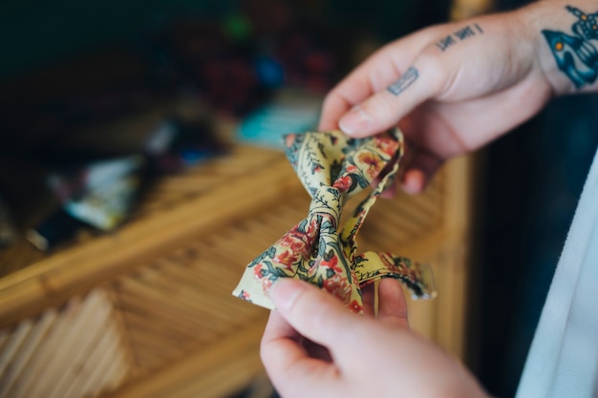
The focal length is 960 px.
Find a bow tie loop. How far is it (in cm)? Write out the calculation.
Position in the image: (322, 228)
Edge pixels: (272, 306), (360, 140)
Size in the image = sqrt((360 - 272)**2 + (306 - 140)**2) = 188 px
Actual size ~ 10.5 cm
Distance from the camera = focal length * actual size / size in the image = 960 * 10.5 / 188 = 53.6 cm
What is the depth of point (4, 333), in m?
0.664
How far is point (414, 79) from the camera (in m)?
0.613
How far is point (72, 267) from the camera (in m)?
0.677
